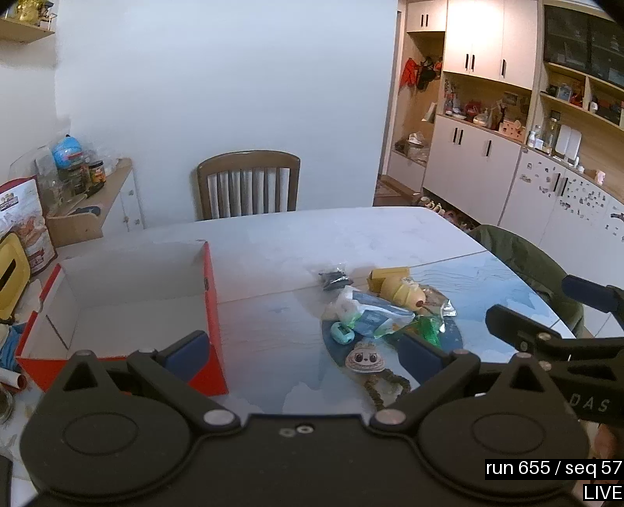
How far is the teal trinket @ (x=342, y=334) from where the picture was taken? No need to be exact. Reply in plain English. The z-distance from the camera to the teal trinket @ (x=342, y=334) is 422mm.
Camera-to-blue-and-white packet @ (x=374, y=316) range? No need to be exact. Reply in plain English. The blue-and-white packet @ (x=374, y=316) is at a depth of 415mm.
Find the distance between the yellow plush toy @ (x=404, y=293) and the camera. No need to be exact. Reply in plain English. From where the picture was taken, the yellow plush toy @ (x=404, y=293) is about 443mm away.
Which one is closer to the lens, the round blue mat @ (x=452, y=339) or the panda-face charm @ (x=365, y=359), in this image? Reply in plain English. The round blue mat @ (x=452, y=339) and the panda-face charm @ (x=365, y=359) differ in depth, and the closer of them is the panda-face charm.
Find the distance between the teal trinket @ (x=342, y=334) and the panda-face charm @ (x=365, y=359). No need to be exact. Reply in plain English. From the teal trinket @ (x=342, y=334) to the panda-face charm @ (x=365, y=359) it is 61mm.
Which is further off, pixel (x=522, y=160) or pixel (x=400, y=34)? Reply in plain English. Of the pair pixel (x=522, y=160) and pixel (x=400, y=34), the one farther out is pixel (x=400, y=34).
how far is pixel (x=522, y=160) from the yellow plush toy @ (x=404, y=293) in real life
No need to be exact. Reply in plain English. Measured point to point, the yellow plush toy @ (x=404, y=293) and pixel (x=522, y=160) are 2093mm apart.
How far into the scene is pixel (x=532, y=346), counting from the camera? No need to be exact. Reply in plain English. Pixel (x=532, y=346) has a depth from the camera of 111mm.
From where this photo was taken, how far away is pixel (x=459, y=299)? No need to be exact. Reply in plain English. Pixel (x=459, y=299) sits 530mm from the camera.
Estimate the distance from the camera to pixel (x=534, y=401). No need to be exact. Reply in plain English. The range from the camera to pixel (x=534, y=401) is 50mm.
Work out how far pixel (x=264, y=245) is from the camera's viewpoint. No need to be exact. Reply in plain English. The camera sees pixel (x=264, y=245) at a depth of 635mm.
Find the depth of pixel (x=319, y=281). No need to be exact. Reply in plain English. The estimated depth of pixel (x=319, y=281) from the camera is 549mm.
